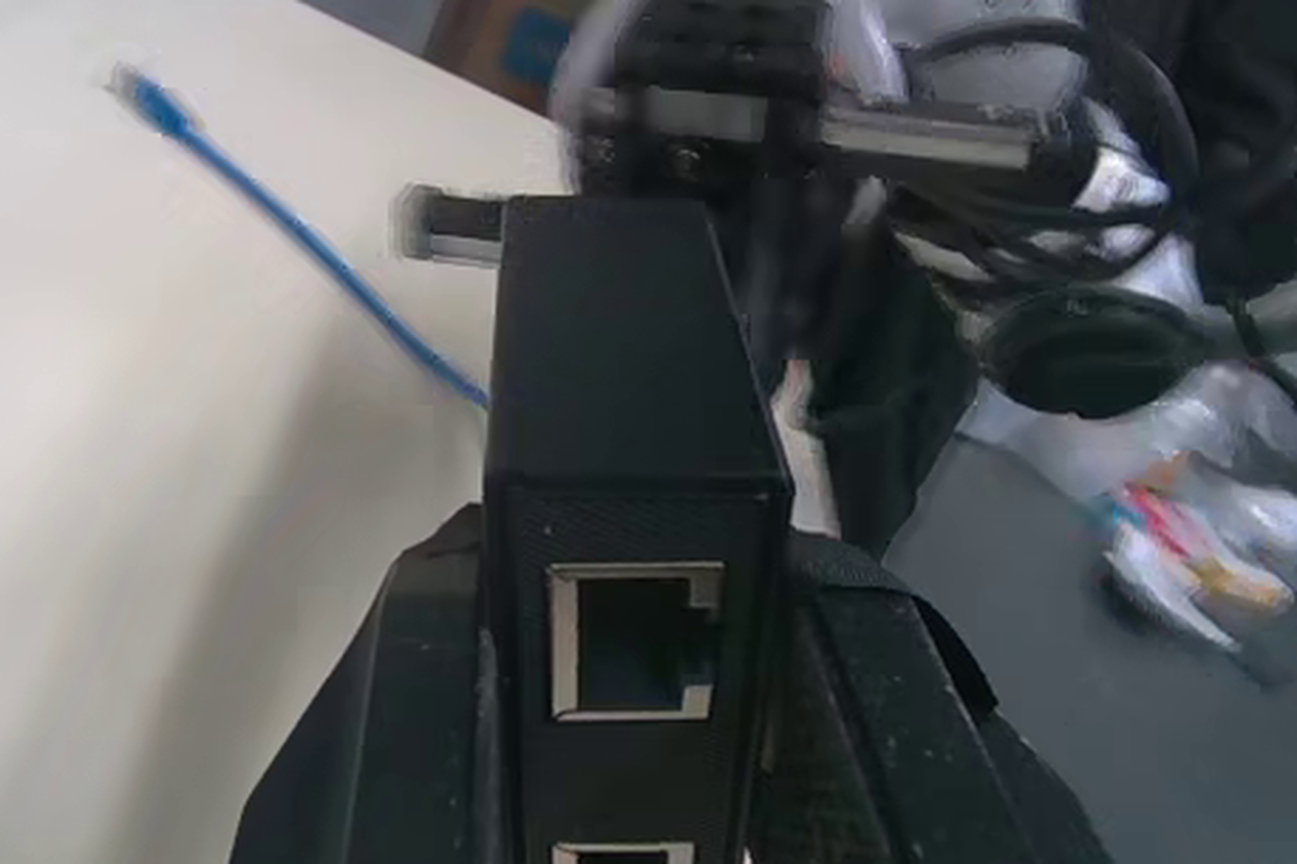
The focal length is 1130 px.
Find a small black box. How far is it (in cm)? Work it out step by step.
Pixel: (641, 491)
Opposite edges: (488, 593), (777, 593)
Span in pixels = 777 - 488 = 289 px
Real span ~ 2.0 cm
Depth = focal length * real span / span in pixels = 1130 * 2.0 / 289 = 7.8 cm
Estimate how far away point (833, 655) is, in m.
0.071
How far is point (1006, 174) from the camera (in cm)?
19.0
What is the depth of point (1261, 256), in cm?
30.5
